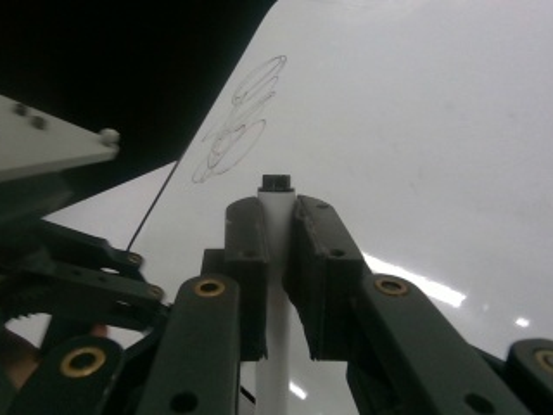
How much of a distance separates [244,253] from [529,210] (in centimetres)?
16.3

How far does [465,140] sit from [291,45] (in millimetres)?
166

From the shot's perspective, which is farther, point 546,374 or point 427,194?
point 427,194

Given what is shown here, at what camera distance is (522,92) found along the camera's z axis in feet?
0.685

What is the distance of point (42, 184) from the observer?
0.116 m

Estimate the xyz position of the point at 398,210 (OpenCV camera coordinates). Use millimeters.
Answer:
(66, 1, 214)

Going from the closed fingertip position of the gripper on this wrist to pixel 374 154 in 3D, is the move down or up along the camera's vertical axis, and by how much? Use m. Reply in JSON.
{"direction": "up", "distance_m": 0.039}

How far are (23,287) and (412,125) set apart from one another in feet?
0.704

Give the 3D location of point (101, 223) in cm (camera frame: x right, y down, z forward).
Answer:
(-17.4, 1.6, 35.7)

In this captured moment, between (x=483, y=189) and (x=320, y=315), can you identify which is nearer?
(x=320, y=315)

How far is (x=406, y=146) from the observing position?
8.97 inches

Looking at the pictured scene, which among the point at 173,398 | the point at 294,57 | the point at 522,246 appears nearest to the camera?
the point at 173,398

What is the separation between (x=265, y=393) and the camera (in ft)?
0.389

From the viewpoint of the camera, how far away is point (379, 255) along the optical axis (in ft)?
0.684

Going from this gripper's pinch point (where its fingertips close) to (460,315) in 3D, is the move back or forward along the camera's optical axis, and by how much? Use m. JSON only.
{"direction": "forward", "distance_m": 0.067}

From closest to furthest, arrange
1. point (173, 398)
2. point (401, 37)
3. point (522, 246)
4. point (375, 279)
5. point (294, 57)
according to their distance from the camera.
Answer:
point (173, 398) → point (375, 279) → point (522, 246) → point (401, 37) → point (294, 57)

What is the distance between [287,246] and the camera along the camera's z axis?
0.109 meters

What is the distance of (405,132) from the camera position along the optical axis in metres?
0.232

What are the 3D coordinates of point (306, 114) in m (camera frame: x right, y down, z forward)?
(0.021, -0.067, 0.274)

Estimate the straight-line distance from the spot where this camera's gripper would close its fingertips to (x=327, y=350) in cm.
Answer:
4.2

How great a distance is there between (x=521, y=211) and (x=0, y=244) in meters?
0.216

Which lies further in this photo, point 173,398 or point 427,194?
point 427,194

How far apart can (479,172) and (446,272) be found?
56mm

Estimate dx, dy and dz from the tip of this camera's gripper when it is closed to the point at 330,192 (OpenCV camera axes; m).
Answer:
(0.035, -0.016, 0.126)

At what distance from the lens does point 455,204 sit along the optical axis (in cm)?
20.1

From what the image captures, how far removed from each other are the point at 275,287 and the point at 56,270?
0.087 metres

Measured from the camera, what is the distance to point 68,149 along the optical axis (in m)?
0.112
